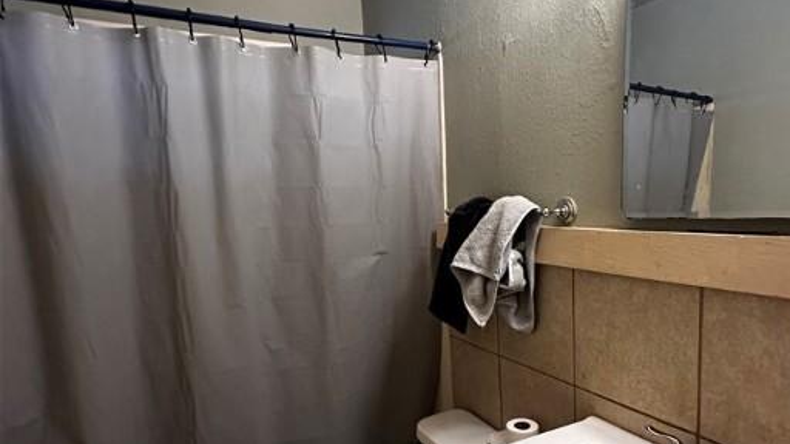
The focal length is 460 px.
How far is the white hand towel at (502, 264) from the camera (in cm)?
115.0
